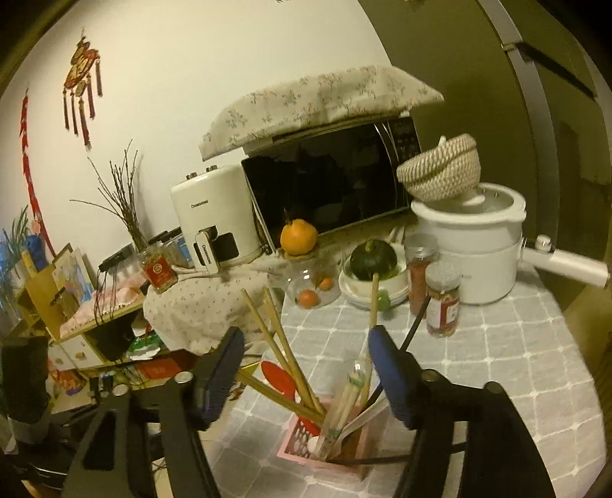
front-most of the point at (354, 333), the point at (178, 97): The point at (354, 333)
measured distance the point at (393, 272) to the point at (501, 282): 21.8 cm
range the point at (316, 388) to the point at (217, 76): 100.6 cm
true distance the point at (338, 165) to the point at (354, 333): 37.1 cm
